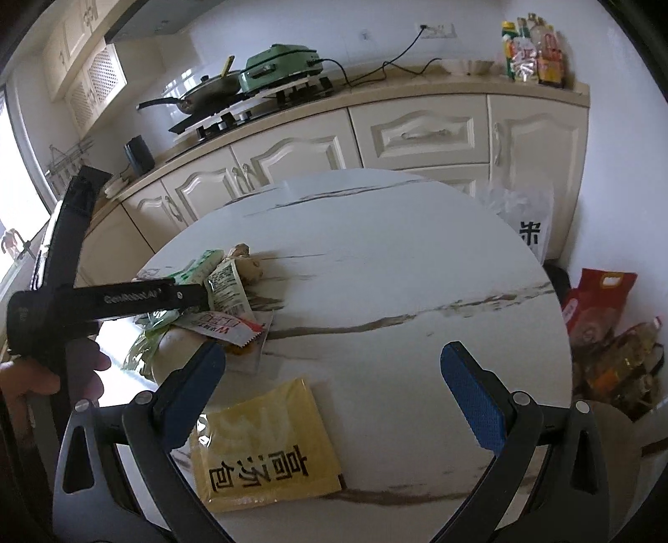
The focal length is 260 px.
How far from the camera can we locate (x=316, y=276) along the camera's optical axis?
0.760ft

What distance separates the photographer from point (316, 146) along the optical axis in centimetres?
70.6

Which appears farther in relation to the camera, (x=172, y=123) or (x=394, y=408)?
(x=172, y=123)

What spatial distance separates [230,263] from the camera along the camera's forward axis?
0.769 feet

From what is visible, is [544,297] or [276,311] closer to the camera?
[544,297]

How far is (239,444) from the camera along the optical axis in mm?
128

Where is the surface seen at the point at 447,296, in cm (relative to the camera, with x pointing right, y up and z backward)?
(8.6, -2.1, -17.6)

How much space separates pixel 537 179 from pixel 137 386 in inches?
41.26

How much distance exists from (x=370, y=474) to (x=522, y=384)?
10.2 cm

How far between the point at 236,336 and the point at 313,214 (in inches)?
7.28

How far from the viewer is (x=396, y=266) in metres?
0.213

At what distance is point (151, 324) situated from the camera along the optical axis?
175 mm

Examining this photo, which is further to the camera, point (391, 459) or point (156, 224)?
point (156, 224)

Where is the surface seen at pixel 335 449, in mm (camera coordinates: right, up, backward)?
(3, -103, -121)

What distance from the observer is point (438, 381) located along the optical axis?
134 millimetres

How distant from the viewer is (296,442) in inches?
4.88

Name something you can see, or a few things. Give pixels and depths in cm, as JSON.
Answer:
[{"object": "white bag", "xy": [526, 221], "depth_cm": 64.8}, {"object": "green appliance", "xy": [279, 67], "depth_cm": 61.5}, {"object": "red-and-white sachet", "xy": [225, 326], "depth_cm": 18.1}, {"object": "flat yellow sachet", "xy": [267, 450], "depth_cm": 12.2}]

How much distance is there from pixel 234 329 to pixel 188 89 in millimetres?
1531
